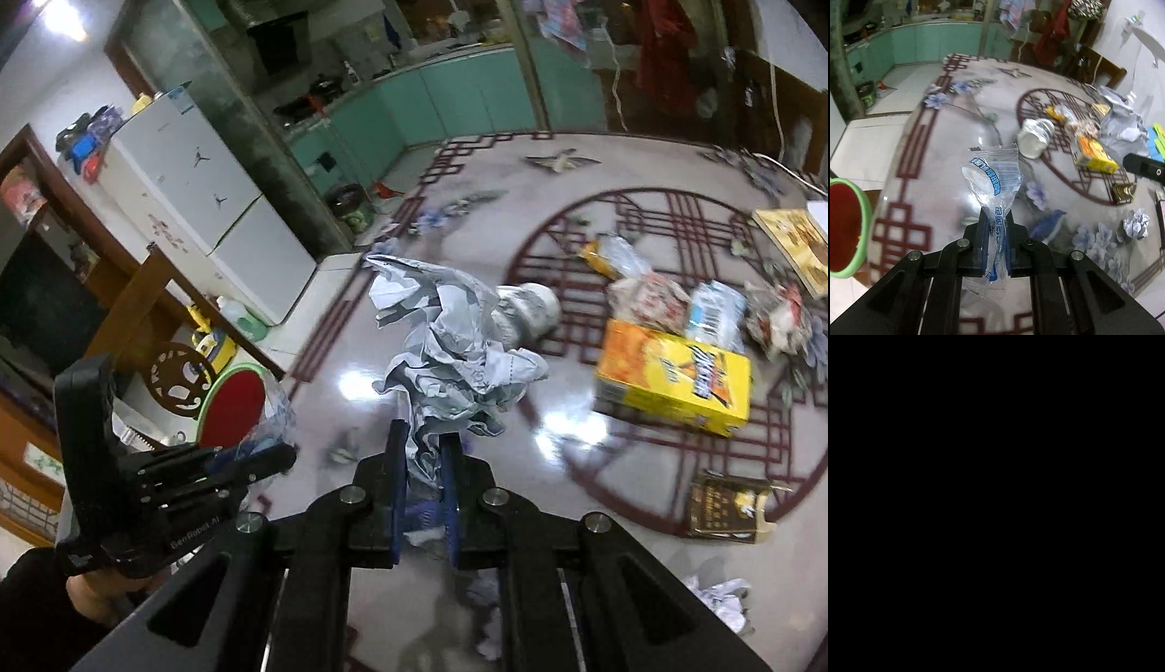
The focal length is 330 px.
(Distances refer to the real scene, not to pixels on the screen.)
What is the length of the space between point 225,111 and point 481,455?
1.936 m

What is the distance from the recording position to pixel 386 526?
6.8 cm

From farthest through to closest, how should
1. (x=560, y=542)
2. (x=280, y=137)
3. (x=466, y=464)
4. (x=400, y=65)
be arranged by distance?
1. (x=400, y=65)
2. (x=280, y=137)
3. (x=466, y=464)
4. (x=560, y=542)

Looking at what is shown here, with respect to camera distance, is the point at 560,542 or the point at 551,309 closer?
the point at 560,542

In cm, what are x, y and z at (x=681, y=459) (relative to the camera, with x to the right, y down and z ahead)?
(20.4, 9.2, 18.0)

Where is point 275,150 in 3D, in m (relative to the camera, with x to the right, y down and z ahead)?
(-0.726, -0.974, 1.448)

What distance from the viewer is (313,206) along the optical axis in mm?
1762

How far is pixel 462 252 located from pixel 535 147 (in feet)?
1.009

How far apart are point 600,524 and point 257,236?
6.163ft

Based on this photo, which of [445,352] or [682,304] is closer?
[445,352]

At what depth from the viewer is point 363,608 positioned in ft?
0.672

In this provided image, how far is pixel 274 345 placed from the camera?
1.748m

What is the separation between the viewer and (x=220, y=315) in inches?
27.33

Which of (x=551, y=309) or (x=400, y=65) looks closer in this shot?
(x=551, y=309)

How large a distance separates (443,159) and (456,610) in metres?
0.693

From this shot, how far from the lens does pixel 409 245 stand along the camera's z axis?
46.2cm

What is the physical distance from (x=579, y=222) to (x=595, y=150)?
0.733ft

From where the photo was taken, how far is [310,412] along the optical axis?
0.353 metres

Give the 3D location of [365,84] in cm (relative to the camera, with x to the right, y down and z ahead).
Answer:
(-40.1, -205.5, 213.2)

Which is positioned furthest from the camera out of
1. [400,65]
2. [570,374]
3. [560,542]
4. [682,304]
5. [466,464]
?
[400,65]

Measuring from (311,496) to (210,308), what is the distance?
22.89 inches

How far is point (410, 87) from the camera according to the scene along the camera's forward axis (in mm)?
2119

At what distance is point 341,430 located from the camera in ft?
1.059
